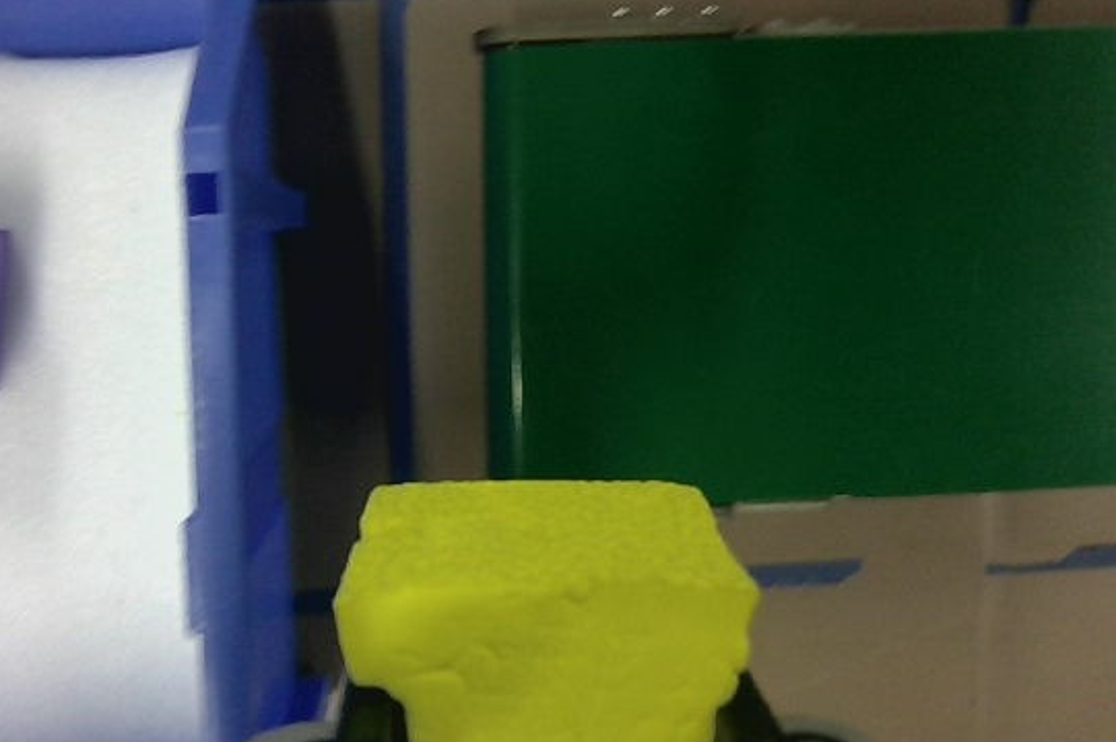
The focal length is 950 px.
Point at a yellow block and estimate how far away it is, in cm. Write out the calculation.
Location: (553, 629)
Edges: (345, 653), (747, 653)
Apparent span = 747 - 345 = 402 px
Actual span ≈ 5.6 cm
Depth = focal length · actual span / apparent span = 950 · 5.6 / 402 = 13.2 cm
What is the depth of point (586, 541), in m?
0.14
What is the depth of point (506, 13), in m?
0.36
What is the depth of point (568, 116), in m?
0.30
